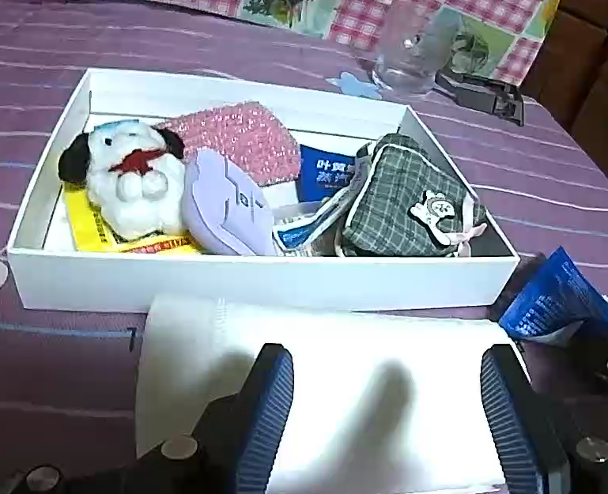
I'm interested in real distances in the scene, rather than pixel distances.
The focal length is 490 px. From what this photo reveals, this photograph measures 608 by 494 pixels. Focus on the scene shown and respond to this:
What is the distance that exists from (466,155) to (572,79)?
1.215ft

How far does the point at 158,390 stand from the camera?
0.454 ft

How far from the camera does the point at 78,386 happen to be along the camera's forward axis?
0.189m

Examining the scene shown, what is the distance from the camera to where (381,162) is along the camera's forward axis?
0.268 m

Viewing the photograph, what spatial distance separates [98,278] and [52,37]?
0.398 meters

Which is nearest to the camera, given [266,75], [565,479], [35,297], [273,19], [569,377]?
[565,479]

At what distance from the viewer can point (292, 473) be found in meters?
0.144

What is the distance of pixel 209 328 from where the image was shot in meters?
0.156

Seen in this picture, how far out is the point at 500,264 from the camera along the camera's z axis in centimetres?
25.3

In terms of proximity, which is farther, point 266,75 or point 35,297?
point 266,75

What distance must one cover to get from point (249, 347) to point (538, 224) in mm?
306

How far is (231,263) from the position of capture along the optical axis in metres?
0.212

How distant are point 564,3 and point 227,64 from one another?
48.3 centimetres

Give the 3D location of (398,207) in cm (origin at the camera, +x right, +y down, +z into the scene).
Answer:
(4.9, -2.1, 24.9)

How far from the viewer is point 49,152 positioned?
244mm

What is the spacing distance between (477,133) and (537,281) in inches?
10.23

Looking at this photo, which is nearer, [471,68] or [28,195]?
[28,195]

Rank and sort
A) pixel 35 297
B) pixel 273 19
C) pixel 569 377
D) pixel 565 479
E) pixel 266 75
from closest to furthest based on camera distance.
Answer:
pixel 565 479 < pixel 35 297 < pixel 569 377 < pixel 266 75 < pixel 273 19

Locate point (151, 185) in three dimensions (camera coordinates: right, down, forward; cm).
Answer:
(-7.2, -2.8, 21.7)

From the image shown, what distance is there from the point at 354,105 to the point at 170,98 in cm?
14.8

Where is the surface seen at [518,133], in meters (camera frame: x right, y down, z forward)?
(0.246, -0.132, 0.512)

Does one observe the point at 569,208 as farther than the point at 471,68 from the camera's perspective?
No

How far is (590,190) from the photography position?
44.7cm
